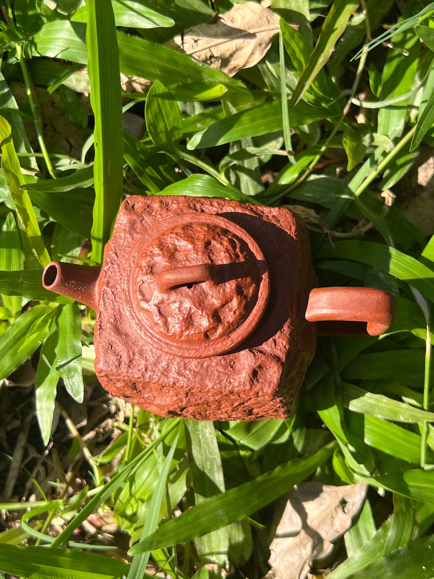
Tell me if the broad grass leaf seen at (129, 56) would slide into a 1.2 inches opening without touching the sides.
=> Yes
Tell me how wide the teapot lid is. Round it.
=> 2 inches
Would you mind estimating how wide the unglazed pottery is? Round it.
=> 4 inches
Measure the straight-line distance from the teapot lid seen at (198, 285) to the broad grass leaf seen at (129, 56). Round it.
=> 6 inches
